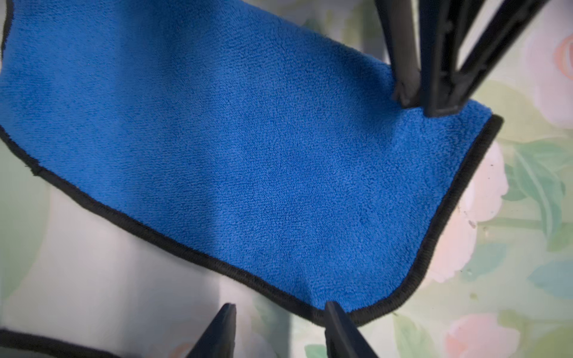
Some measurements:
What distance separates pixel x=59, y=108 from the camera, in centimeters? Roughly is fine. Close to 13 cm.
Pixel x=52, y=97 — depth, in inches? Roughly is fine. Roughly 5 in.
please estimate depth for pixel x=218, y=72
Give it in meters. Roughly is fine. Looks like 0.13 m.
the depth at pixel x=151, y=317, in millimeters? It's about 140 mm away.
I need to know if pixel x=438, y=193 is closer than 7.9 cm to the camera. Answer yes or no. no
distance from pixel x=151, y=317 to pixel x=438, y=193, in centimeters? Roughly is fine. Close to 20 cm.
